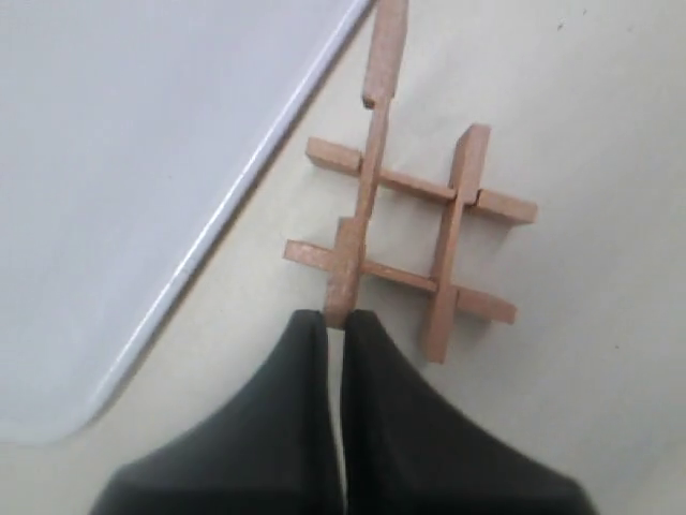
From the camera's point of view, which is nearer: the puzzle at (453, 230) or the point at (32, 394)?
The puzzle at (453, 230), by the look of it.
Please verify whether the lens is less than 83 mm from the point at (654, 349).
no
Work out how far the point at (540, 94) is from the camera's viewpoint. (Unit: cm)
It's about 18.5 cm away.
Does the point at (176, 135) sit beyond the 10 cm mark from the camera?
yes
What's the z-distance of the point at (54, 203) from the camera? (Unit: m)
Roughly 0.195 m.
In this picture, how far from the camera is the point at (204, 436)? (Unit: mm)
Maybe 67 mm.
